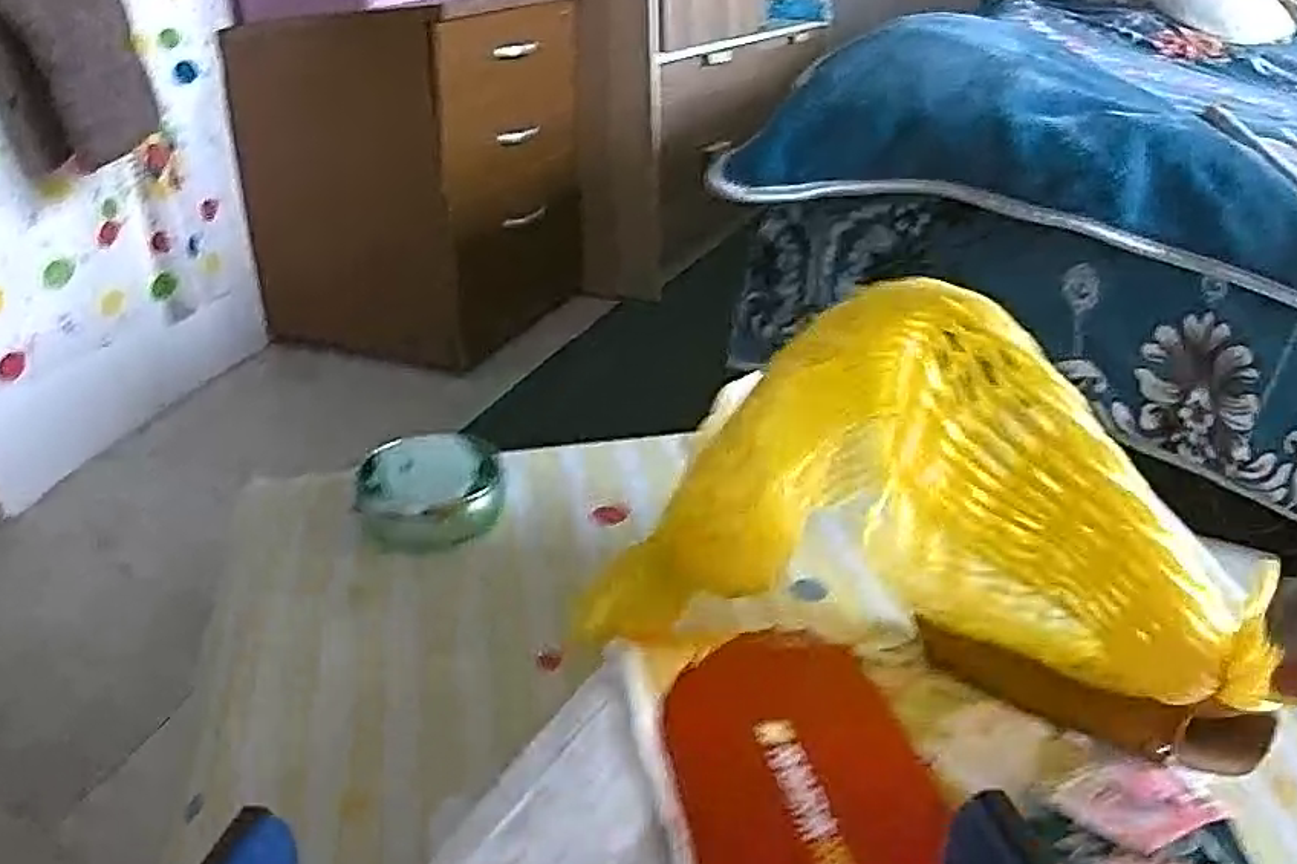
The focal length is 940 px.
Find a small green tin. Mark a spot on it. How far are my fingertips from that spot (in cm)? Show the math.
Where the fingertips would meet: pixel (618, 819), depth: about 13.1 cm
Small green tin: pixel (432, 491), depth: about 40.3 cm
Forward = object depth - fingertip depth = 40.3 - 13.1 = 27.2 cm
Right of the fingertips: about -8.2 cm
Down from the fingertips: about -7.1 cm
Total distance = sqrt(forward^2 + right^2 + down^2) = sqrt(27.2^2 + (-8.2)^2 + (-7.1)^2) = 29.3 cm
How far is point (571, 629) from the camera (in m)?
0.36
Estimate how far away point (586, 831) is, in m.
0.20
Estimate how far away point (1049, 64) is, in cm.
51.1
